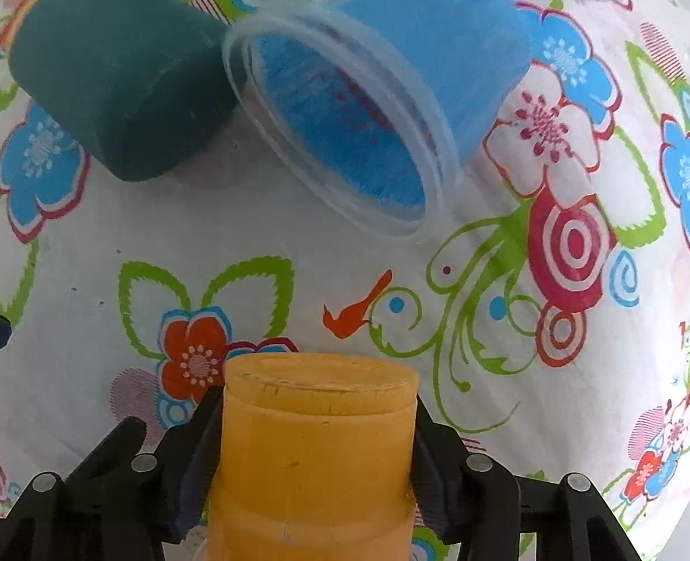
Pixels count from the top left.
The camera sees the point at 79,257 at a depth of 12.7 centimetres.
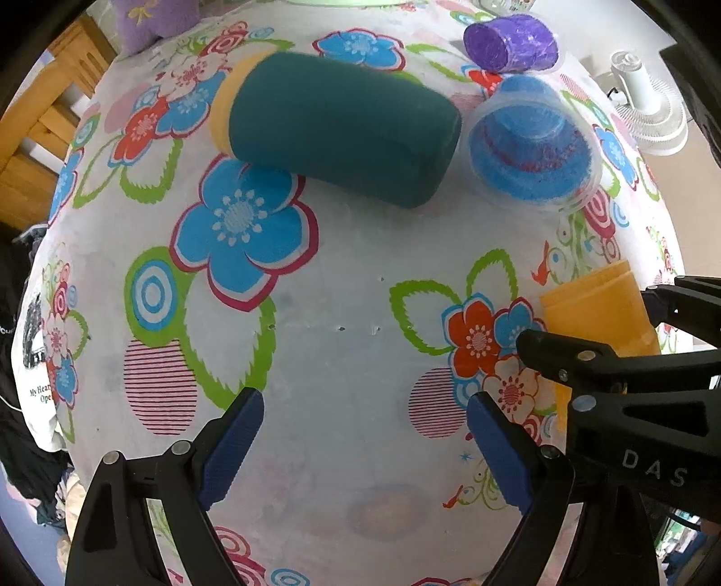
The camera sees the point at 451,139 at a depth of 9.3 centimetres.
